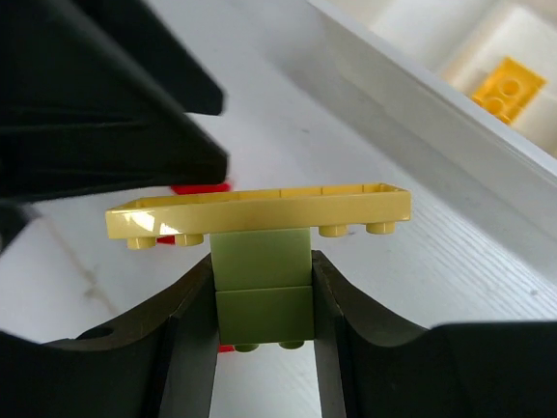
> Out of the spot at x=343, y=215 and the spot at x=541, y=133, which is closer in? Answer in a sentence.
Comparing the spot at x=343, y=215 with the spot at x=541, y=133, the nearer to the camera is the spot at x=343, y=215.
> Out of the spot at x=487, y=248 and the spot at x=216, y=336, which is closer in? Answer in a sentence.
Comparing the spot at x=487, y=248 with the spot at x=216, y=336, the nearer to the camera is the spot at x=216, y=336.
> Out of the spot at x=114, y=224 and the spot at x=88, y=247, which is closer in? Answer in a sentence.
Comparing the spot at x=114, y=224 with the spot at x=88, y=247, the nearer to the camera is the spot at x=114, y=224.
